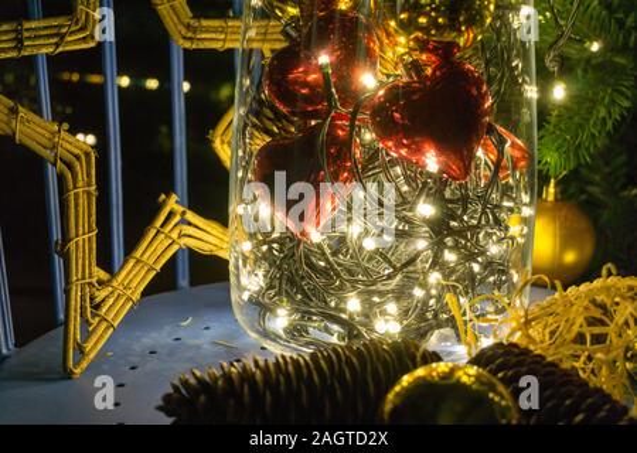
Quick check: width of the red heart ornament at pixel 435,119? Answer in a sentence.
For the red heart ornament at pixel 435,119, the width is 0.063 m.
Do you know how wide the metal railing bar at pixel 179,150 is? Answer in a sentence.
A gripper closing on the metal railing bar at pixel 179,150 needs an opening of about 0.009 m.
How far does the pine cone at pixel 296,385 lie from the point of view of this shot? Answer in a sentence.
Measured from the camera, the pine cone at pixel 296,385 is 0.588 m away.
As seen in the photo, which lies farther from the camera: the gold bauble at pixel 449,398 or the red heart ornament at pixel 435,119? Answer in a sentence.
Looking at the gold bauble at pixel 449,398 and the red heart ornament at pixel 435,119, the one further back is the red heart ornament.
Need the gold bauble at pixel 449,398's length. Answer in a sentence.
At full length, the gold bauble at pixel 449,398 measures close to 0.057 m.
